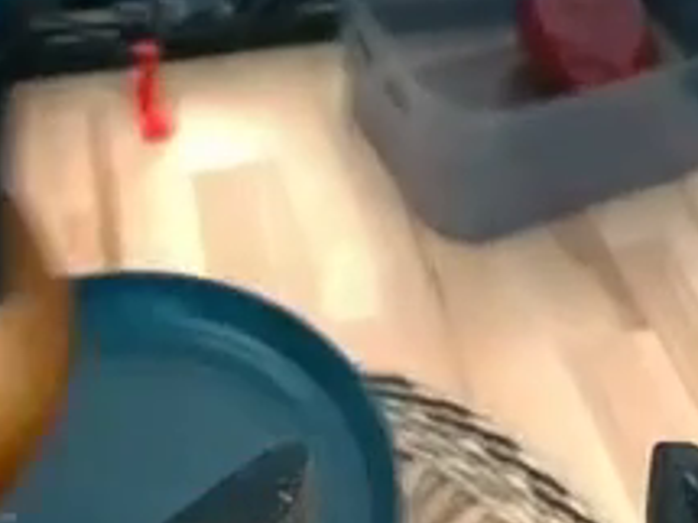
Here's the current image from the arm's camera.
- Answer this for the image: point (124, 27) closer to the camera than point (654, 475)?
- no
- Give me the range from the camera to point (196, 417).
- 394 mm
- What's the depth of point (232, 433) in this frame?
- 390 mm
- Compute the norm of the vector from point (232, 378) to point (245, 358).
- 9 mm
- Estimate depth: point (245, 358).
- 401 mm
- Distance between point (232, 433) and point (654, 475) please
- 298 mm
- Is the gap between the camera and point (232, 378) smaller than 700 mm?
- yes
